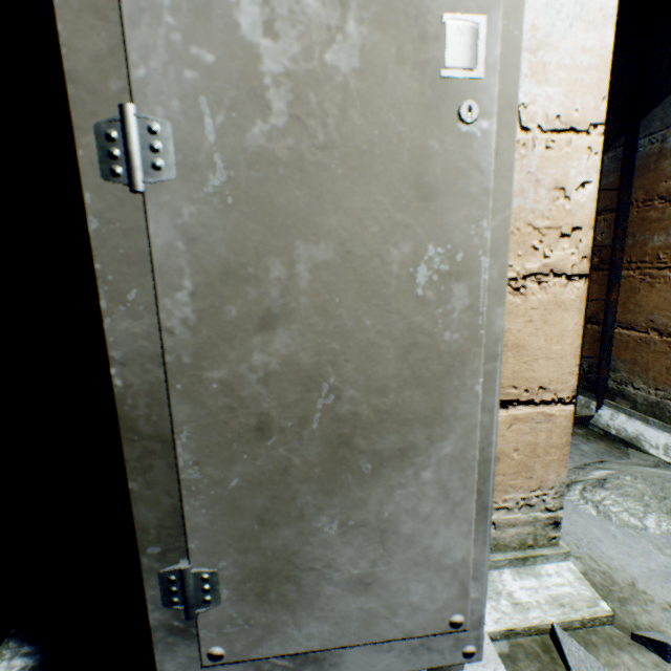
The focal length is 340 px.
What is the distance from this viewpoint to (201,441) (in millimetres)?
492

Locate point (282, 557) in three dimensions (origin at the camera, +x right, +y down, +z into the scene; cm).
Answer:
(-9, 36, 54)

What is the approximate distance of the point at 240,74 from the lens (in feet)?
1.36

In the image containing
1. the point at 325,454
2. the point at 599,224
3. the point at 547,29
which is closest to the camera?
the point at 325,454

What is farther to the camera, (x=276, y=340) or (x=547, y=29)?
(x=547, y=29)

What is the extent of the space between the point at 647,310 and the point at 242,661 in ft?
7.37

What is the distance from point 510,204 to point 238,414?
501 mm

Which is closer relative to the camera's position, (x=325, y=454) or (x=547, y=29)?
(x=325, y=454)

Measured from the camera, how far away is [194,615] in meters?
0.54

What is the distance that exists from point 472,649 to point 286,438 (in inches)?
22.1

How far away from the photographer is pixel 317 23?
41 centimetres

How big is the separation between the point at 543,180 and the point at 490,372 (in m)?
0.53

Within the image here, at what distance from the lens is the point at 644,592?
999 millimetres

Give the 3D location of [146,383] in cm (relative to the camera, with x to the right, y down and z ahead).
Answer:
(-27, 7, 48)

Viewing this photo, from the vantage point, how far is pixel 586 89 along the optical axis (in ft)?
2.45

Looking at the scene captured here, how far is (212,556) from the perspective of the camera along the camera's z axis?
0.53 metres

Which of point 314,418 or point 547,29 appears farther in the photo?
point 547,29

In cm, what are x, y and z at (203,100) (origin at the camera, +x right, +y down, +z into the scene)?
(-16, -29, 41)

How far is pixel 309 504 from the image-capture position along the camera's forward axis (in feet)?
1.73

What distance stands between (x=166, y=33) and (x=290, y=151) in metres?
0.19

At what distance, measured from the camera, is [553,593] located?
0.92 m

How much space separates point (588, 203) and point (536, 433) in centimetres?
58

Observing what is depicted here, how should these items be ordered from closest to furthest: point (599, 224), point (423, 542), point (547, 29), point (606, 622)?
point (423, 542) < point (547, 29) < point (606, 622) < point (599, 224)
